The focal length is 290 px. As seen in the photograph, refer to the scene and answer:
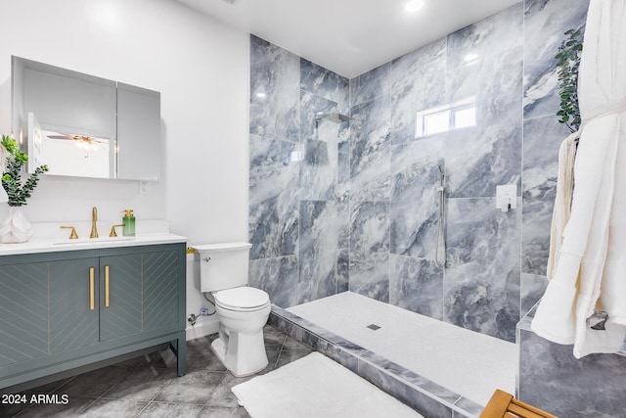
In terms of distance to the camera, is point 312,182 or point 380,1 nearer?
point 380,1

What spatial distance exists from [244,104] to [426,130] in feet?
5.43

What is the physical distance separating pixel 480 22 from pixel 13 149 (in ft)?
10.6

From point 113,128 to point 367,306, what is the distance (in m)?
2.58

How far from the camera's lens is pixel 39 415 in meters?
1.44

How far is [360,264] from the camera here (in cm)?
323

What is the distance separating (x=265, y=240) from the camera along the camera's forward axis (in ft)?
8.81

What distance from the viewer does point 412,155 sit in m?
2.76

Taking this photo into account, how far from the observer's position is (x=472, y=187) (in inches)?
93.4

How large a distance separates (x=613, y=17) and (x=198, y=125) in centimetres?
229

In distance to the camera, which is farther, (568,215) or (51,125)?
(51,125)

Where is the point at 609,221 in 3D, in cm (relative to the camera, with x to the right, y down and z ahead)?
(82, 4, 81)

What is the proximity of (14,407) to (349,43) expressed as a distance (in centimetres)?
335

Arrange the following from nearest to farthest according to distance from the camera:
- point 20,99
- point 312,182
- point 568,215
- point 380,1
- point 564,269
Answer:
point 564,269, point 568,215, point 20,99, point 380,1, point 312,182

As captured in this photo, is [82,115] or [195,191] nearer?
[82,115]

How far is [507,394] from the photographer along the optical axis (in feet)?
3.23

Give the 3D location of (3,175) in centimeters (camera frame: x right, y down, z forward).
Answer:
(-159, -17, 150)

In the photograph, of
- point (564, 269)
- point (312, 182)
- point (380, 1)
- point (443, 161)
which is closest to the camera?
point (564, 269)

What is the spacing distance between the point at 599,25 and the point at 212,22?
2429mm

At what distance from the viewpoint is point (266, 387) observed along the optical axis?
1685mm

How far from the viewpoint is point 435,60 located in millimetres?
2604

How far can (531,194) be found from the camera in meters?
2.06

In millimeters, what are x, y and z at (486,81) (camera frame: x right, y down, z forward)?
(1365, -1000, 2299)
